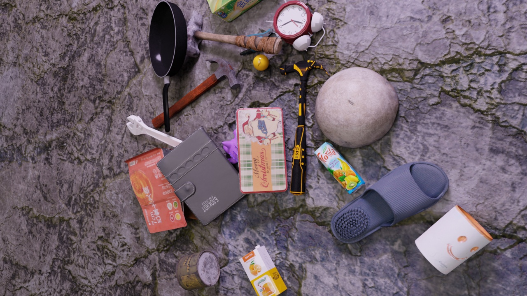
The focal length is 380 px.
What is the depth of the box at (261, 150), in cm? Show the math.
Edges: (259, 107), (264, 192)
Real span ≈ 20.3 cm
Span in the image = sqrt((264 - 259)^2 + (192 - 107)^2) = 85 px
Distance from the camera = focal length * real span / span in the image = 380 * 20.3 / 85 = 90.8 cm
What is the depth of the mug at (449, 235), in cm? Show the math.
Edges: (429, 262), (476, 220)
Real span ≈ 11.8 cm
Span in the image = sqrt((476 - 429)^2 + (262 - 220)^2) = 63 px
Distance from the camera = focal length * real span / span in the image = 380 * 11.8 / 63 = 71.2 cm
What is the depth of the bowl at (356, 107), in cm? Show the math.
Edges: (315, 107), (398, 107)
Real span ≈ 17.6 cm
Span in the image = 398 - 315 = 83 px
Distance from the camera = focal length * real span / span in the image = 380 * 17.6 / 83 = 80.6 cm
